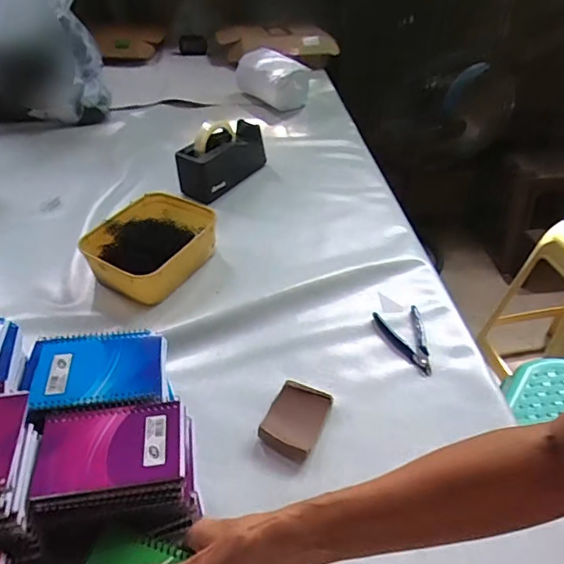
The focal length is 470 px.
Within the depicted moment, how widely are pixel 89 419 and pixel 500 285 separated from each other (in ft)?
7.380

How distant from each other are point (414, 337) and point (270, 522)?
1.278 ft

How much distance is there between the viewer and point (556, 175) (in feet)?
6.871

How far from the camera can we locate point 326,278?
30.49 inches

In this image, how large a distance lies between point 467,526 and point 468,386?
1.003ft

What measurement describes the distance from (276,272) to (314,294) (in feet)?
0.300

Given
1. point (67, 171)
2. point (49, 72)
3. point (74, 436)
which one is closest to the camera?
point (74, 436)

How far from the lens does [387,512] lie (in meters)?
0.347

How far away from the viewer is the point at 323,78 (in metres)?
1.532

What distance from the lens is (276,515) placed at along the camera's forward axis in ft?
1.192

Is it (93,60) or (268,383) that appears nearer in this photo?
(268,383)

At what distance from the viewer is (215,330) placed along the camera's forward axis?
702 mm

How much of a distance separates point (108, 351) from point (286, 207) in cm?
52.4

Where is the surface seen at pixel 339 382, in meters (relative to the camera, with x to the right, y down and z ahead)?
(0.077, 0.135, 0.630)

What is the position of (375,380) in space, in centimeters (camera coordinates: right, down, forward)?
(12.6, 13.3, 63.3)

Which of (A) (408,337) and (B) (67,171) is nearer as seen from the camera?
(A) (408,337)

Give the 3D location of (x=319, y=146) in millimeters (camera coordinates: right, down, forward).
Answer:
(90, -330, 1145)

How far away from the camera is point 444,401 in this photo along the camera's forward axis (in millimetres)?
606

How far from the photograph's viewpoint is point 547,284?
1942 mm

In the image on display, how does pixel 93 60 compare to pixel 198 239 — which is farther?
pixel 93 60

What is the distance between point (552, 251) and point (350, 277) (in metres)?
0.824

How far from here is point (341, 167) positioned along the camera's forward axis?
1067mm

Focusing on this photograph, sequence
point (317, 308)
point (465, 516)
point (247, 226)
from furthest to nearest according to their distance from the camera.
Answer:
point (247, 226) > point (317, 308) > point (465, 516)
